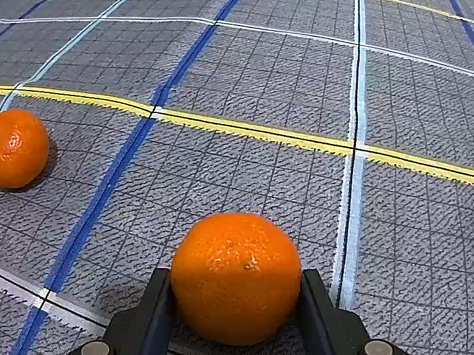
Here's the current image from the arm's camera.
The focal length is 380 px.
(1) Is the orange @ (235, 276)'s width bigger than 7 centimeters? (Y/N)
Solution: N
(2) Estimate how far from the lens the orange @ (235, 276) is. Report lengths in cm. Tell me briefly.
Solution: The camera is 9.8 centimeters from the orange @ (235, 276).
